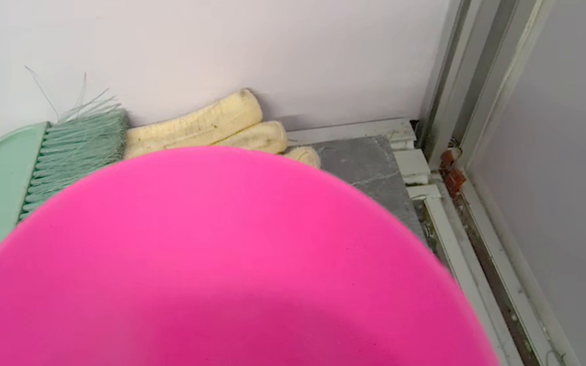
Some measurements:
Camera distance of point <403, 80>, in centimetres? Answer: Around 32.6 cm
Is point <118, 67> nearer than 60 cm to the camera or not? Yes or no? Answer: Yes
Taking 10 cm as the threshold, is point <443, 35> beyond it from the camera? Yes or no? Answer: Yes
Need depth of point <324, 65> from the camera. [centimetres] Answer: Around 30.7 cm
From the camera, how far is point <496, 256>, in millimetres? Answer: Around 309 mm
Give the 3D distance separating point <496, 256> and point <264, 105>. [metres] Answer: Around 0.173 m
